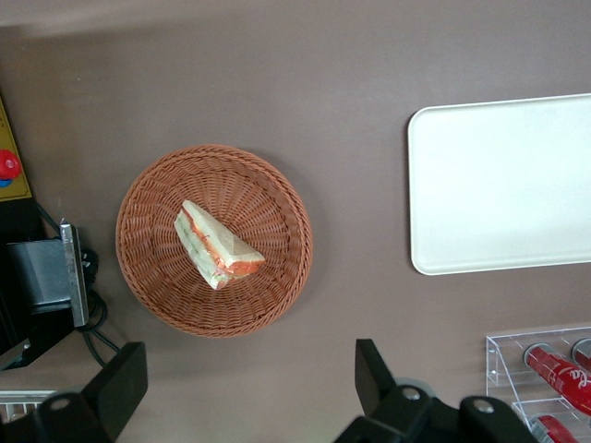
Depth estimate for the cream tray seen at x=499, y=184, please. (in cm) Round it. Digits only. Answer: 57
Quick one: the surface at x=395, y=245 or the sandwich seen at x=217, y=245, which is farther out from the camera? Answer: surface at x=395, y=245
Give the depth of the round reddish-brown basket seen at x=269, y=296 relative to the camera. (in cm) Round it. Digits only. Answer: 58
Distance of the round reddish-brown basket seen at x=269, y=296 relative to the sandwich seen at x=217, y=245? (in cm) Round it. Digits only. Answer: 15
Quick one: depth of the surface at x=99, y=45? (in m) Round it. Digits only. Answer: 0.53
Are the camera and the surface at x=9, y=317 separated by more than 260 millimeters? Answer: yes
